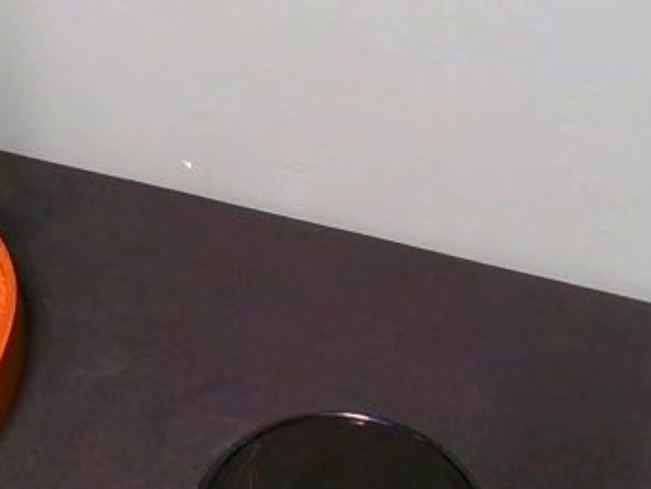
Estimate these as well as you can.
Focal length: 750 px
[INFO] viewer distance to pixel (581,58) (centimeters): 30.7
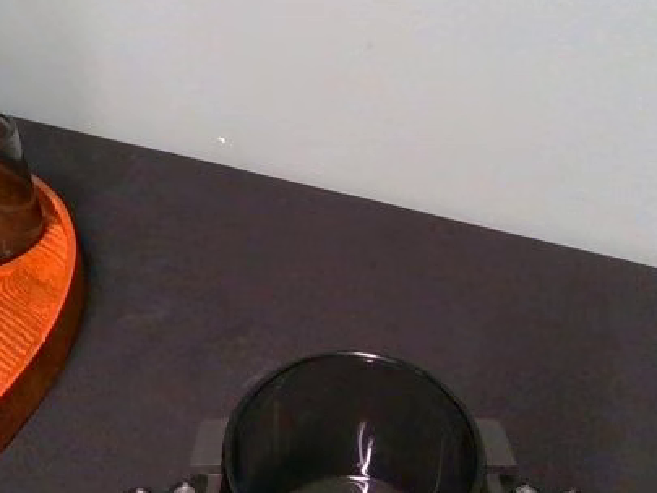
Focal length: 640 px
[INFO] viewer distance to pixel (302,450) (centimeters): 18.8
